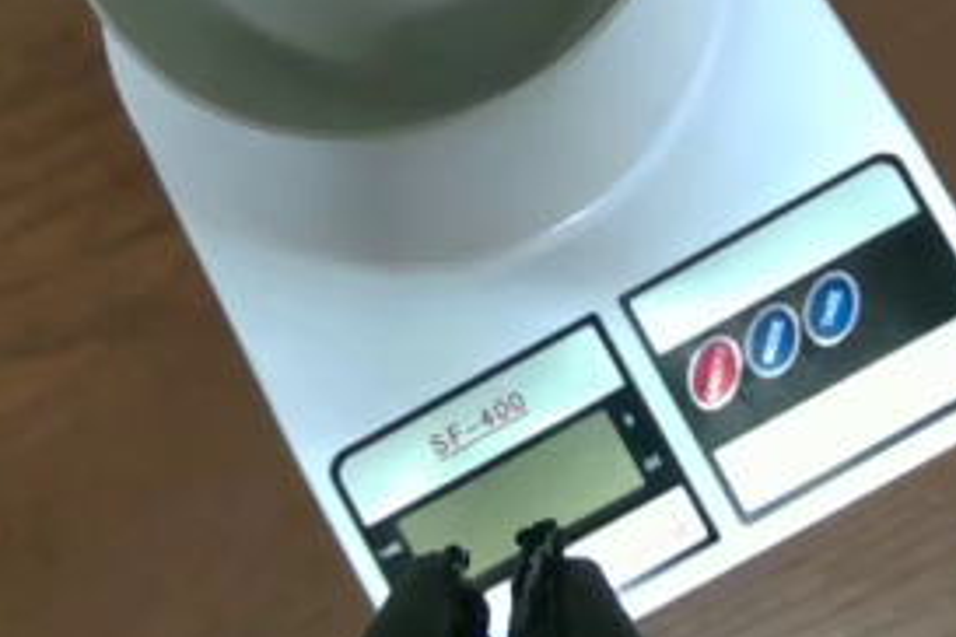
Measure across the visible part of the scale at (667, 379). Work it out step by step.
Physical span ≈ 15.2 cm
Edges: (261, 383), (875, 76)
Apparent span = √((875 − 261)² + (383 − 76)²) = 686 px
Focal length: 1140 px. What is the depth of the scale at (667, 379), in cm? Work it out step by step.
Distance from the camera = focal length × physical span / apparent span = 1140 × 15.2 / 686 = 25.3 cm
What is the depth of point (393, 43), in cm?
24.7
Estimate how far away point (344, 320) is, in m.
0.253
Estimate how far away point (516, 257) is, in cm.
24.3
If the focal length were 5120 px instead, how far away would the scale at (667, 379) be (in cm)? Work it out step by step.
Distance from the camera = focal length × physical span / apparent span = 5120 × 15.2 / 686 = 113.4 cm
